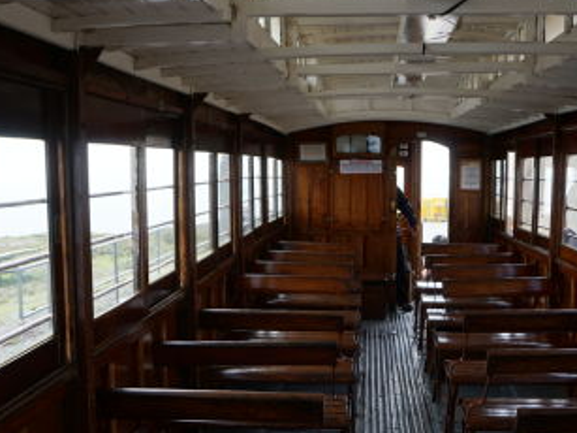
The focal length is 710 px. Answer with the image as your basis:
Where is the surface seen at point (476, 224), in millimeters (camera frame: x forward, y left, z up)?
(13594, -3638, -166)

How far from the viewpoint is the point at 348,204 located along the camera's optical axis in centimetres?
1295

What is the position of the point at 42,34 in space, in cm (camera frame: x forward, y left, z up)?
(379, 125, 91)

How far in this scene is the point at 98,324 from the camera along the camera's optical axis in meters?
4.70

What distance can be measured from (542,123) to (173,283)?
19.3 feet

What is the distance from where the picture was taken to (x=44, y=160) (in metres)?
4.10

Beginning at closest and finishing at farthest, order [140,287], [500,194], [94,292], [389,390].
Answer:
[94,292] → [140,287] → [389,390] → [500,194]

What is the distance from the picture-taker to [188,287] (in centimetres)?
671

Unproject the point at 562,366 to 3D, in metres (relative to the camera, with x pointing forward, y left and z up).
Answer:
(4.90, -1.95, -1.06)

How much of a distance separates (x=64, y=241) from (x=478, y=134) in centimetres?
1040

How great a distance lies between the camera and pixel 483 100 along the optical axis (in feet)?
27.1

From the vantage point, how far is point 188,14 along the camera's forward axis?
12.3ft

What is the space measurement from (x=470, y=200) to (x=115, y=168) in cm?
949

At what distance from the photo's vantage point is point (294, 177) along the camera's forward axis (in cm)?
1350

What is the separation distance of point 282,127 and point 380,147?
193 centimetres

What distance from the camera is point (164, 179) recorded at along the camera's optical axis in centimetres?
647

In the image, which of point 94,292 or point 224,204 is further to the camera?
point 224,204

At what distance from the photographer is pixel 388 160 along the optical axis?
1283 centimetres

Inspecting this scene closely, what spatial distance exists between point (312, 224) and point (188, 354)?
808 centimetres

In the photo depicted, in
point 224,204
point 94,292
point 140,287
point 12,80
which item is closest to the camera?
point 12,80

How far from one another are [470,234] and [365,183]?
2.45 m

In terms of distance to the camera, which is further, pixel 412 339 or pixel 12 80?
pixel 412 339
